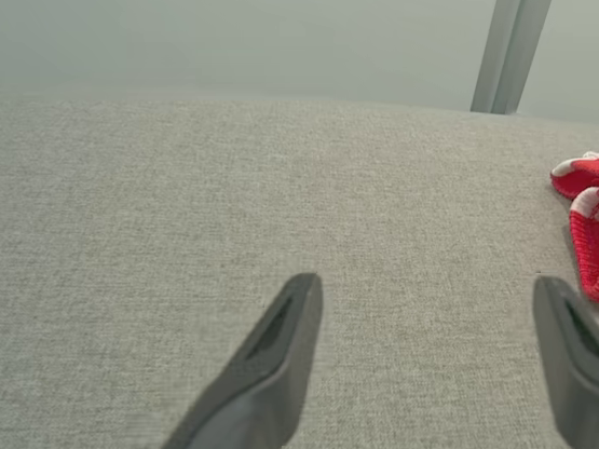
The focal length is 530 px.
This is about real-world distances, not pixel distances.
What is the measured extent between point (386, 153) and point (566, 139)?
0.157 meters

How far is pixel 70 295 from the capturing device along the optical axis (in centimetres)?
22.3

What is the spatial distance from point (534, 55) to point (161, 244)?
62.2 cm

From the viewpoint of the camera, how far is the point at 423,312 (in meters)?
0.216

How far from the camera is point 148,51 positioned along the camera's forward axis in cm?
69.6

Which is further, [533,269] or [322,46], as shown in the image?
[322,46]

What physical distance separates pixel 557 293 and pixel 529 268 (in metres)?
0.163

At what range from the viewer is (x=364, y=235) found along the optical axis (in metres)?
0.256

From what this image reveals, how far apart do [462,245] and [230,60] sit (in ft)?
1.710

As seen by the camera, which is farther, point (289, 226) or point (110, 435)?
point (289, 226)

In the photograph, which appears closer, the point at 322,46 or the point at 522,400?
the point at 522,400

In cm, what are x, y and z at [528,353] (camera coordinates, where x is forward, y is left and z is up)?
(19.7, -9.3, -5.2)

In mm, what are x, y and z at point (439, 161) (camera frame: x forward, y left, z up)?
(324, -89, 41)

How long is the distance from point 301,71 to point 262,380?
66.1 cm

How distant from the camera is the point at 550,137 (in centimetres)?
37.7

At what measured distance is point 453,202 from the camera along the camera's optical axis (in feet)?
0.925

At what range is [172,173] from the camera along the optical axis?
297mm

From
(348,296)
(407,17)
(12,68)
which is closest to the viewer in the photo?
(348,296)

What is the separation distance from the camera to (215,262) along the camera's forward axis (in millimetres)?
239

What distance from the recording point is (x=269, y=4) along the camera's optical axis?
0.657 meters

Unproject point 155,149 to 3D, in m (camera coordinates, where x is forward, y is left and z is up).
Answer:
(0.317, 0.078, 0.042)

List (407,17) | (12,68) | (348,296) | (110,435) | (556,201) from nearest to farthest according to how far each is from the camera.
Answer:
(110,435) → (348,296) → (556,201) → (407,17) → (12,68)

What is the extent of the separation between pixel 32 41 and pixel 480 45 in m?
0.549
